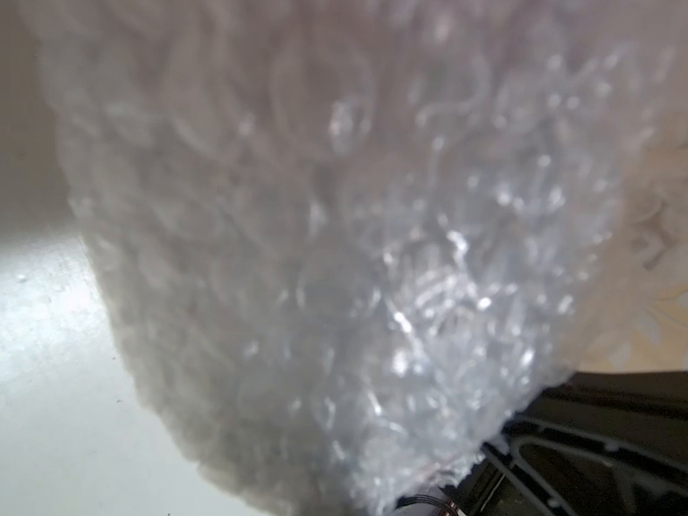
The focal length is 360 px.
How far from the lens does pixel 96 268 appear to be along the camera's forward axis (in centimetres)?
10.4

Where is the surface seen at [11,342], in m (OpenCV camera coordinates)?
(-0.095, 0.022, 0.100)

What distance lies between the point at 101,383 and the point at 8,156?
74mm

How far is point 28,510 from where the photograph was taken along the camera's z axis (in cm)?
12.2

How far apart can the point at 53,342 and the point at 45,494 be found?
6.0 cm

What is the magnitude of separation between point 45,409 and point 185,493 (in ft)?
0.296

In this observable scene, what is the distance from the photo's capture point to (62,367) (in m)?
0.112

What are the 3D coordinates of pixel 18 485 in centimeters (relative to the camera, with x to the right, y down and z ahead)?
(-10.8, 7.1, 11.6)

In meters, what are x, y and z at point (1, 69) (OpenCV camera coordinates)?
(-0.076, -0.039, 0.079)

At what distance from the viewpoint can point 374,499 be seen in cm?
7.5

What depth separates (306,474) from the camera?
77 millimetres

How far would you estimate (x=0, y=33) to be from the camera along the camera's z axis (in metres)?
0.077

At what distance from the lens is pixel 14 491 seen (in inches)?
4.56

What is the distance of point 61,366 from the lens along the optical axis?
11.1 centimetres

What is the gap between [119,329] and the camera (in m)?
0.112

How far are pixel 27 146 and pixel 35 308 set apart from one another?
4.3 cm

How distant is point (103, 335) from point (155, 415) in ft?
0.132
